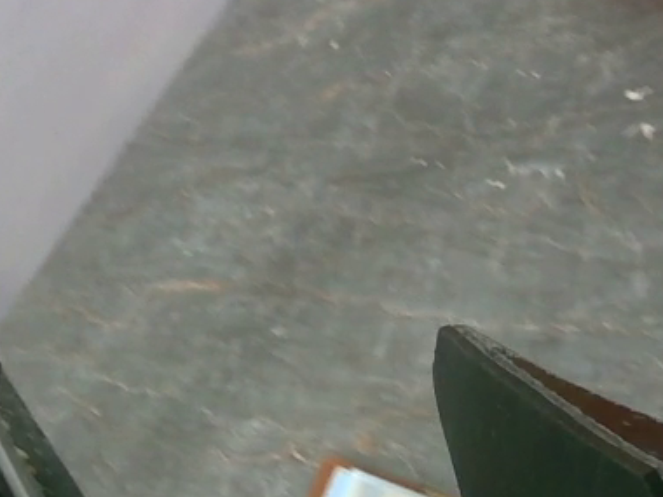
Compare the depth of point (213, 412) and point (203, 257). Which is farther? Point (203, 257)
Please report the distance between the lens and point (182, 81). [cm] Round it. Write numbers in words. Seventy-five centimetres
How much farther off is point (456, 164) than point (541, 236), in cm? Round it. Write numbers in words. Six centimetres
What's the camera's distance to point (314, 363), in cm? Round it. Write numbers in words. Forty-two centimetres
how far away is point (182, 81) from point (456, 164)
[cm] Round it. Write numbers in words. Forty centimetres
